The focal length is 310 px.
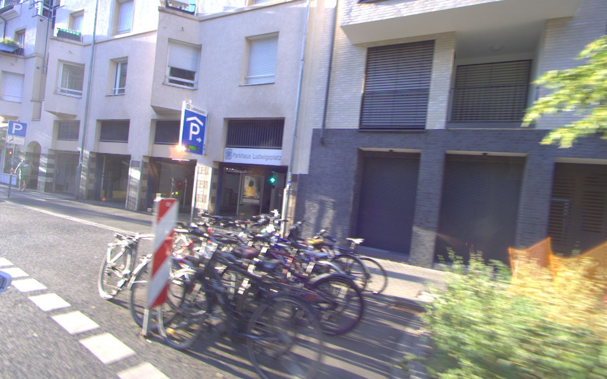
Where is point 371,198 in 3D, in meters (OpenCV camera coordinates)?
(1.97, 0.02, 9.16)

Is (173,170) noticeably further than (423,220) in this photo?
Yes

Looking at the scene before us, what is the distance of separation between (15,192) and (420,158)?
1967cm

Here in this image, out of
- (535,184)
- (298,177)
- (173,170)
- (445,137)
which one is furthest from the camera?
(173,170)

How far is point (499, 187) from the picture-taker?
772cm

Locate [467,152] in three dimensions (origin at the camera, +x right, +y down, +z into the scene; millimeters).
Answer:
(3963, -1079, 7618)

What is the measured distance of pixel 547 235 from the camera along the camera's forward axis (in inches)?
265

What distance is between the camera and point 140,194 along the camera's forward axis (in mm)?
13179

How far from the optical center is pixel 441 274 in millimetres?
7332

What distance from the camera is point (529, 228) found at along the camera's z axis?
687cm

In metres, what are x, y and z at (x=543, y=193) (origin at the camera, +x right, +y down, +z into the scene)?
(5.17, -0.09, 6.77)

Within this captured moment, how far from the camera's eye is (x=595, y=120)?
8.34 ft

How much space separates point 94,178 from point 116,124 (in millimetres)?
2976

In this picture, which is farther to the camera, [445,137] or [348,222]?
[348,222]

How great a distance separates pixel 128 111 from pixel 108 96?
1753 millimetres

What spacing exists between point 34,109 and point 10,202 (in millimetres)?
8511

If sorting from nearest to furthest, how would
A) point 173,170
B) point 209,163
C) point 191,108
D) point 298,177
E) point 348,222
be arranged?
point 348,222, point 298,177, point 191,108, point 209,163, point 173,170

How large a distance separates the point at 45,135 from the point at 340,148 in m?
17.4

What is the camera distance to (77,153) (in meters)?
18.1

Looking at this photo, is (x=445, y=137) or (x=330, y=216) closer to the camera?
(x=445, y=137)

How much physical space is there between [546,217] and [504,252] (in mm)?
1305

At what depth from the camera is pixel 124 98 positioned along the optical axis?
45.5ft

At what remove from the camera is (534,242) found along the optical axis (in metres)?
6.80
